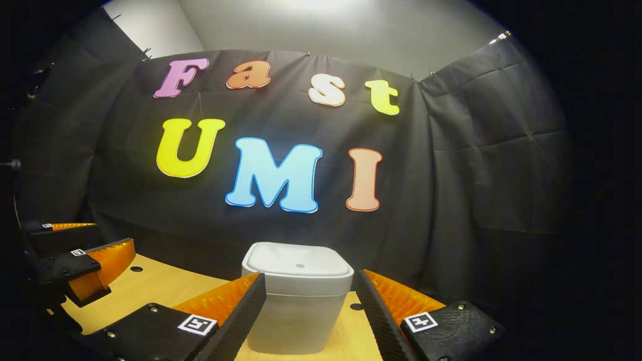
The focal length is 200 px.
The camera's distance to pixel (x=287, y=190) comes out to 743 millimetres.
The additional distance from the camera to pixel (x=415, y=180), beyond the garbage bin at (x=299, y=299), is 612 millimetres.
Of the pair pixel (x=458, y=124) and pixel (x=438, y=285), the one farther out is pixel (x=458, y=124).
Looking through the camera, pixel (x=174, y=250) is about 587 millimetres away.
The distance between the lens and pixel (x=201, y=154) is 688 millimetres.
The distance from pixel (x=287, y=190) to the garbage bin at (x=299, y=299) is 527 millimetres.
The photo places pixel (x=444, y=130) at a depth of 845 millimetres.
